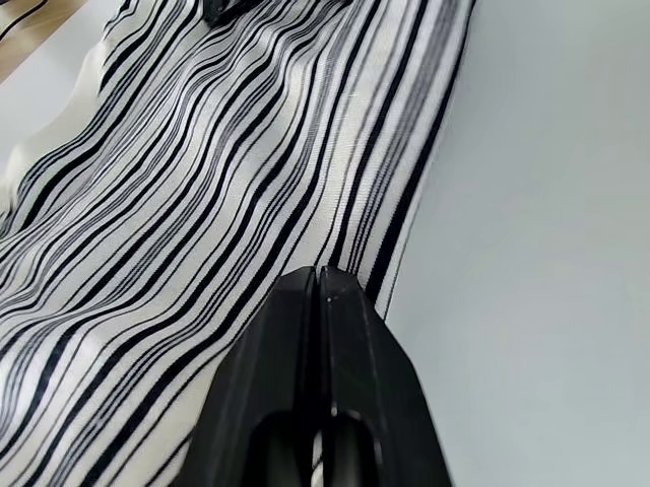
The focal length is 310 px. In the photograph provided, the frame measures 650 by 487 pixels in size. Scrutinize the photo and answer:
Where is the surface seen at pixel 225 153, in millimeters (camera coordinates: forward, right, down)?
(134, -44, -46)

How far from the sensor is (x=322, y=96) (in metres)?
0.122

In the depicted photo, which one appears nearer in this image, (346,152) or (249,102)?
(346,152)

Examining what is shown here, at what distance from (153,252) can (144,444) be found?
71 mm

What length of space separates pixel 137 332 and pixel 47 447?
1.55 inches

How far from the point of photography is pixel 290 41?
0.479ft

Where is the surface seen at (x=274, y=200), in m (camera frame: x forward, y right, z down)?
(0.117, -0.020, -0.023)

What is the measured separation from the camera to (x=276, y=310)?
0.221 ft

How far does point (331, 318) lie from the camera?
0.066 m

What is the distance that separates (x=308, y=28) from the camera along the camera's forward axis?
150 mm

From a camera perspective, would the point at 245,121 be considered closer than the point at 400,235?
No

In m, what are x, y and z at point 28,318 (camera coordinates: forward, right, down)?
(0.117, -0.115, 0.022)

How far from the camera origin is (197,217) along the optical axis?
12.8 cm

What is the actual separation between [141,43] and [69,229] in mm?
121

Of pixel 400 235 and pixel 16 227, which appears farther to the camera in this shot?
pixel 16 227

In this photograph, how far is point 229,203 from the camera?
12.5 centimetres

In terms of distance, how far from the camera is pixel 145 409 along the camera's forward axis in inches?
3.45

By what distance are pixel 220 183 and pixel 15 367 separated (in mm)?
96

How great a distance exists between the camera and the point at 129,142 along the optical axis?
0.157 metres

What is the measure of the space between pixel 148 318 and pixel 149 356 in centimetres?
1.7

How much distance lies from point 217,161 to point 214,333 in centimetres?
7.5
